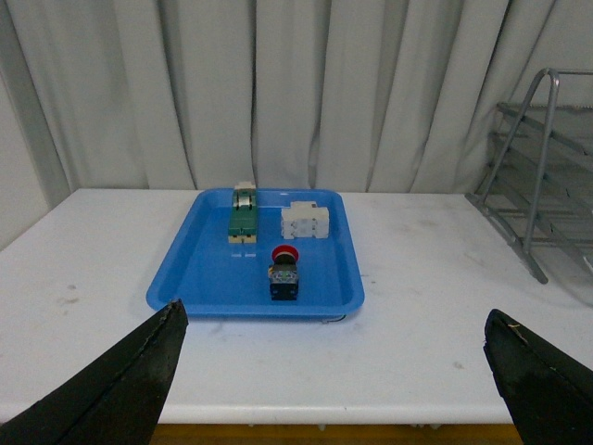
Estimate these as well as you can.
grip width for the white terminal block at (306, 220): 74 mm
